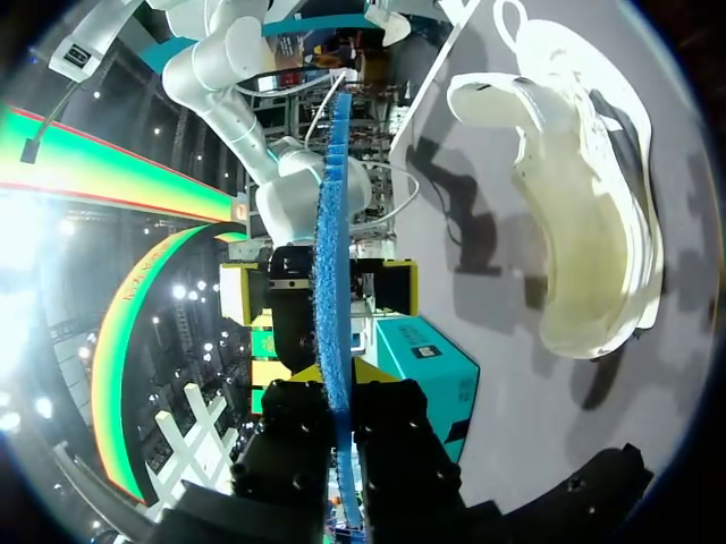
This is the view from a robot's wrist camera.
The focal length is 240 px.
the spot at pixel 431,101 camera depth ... 1.5 ft.
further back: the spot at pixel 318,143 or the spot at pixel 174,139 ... The spot at pixel 174,139.
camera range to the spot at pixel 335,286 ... 0.2 ft.
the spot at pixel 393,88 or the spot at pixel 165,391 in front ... The spot at pixel 393,88.
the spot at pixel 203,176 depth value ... 15.1 ft.
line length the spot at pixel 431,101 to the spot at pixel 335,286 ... 1.9 ft.
